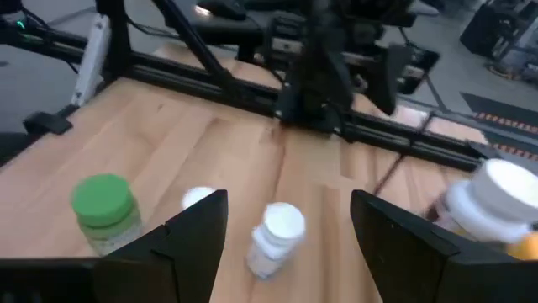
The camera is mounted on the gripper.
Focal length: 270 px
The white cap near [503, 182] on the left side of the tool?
no
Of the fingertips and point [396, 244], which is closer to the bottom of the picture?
point [396, 244]
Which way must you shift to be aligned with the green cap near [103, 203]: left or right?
left
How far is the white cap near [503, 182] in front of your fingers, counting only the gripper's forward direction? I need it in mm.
approx. 91 millimetres
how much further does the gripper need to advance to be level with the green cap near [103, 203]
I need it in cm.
approx. 9.7 centimetres
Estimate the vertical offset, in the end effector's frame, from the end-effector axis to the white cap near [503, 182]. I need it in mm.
down: 38 millimetres
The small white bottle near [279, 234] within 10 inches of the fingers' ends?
yes
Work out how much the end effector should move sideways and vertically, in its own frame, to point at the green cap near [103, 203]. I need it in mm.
left: 144 millimetres, down: 60 millimetres
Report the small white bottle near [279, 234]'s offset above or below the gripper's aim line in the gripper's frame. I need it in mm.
down: 98 millimetres
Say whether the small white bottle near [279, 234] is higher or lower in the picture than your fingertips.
lower
